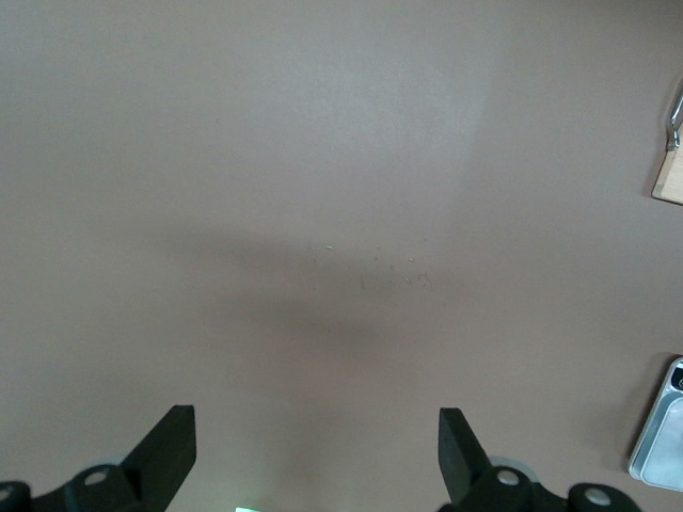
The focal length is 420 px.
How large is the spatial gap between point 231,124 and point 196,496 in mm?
549

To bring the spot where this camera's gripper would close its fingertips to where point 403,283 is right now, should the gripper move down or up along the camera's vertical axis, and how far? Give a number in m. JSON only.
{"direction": "up", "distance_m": 0.032}

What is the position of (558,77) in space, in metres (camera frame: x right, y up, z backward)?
(0.265, 0.227, -0.507)

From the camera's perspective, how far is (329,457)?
2.025ft

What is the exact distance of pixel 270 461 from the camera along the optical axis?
2.022 feet

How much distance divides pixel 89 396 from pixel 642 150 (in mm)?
825

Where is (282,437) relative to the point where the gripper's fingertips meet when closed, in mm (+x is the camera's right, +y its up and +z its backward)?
(-82, -200, -444)

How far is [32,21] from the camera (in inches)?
18.95

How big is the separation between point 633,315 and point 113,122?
740 mm

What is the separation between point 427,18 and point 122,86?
377 millimetres

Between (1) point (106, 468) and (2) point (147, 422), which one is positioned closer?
(1) point (106, 468)

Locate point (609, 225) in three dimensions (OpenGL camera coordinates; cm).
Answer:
(35.5, 4.7, -55.0)

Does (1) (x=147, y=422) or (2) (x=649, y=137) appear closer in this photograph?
(2) (x=649, y=137)

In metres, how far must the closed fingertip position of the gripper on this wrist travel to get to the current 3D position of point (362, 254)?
0.394

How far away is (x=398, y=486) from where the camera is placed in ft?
2.070

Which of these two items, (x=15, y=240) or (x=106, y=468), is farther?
(x=15, y=240)

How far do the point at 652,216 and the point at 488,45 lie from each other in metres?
0.316

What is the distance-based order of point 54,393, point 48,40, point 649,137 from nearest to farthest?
point 48,40 < point 649,137 < point 54,393

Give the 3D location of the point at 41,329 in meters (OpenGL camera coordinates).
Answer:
(-0.418, -0.094, -0.564)

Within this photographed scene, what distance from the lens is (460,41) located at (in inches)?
19.52

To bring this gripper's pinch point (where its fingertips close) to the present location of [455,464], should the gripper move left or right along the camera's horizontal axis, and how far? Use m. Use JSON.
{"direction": "right", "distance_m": 0.045}

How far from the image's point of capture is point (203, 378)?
585 mm

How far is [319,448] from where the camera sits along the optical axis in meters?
0.614

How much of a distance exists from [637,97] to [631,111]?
0.017m

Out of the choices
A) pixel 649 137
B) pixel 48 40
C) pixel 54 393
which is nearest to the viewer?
pixel 48 40

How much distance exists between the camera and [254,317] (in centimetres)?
56.7

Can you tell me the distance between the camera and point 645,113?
1.704ft
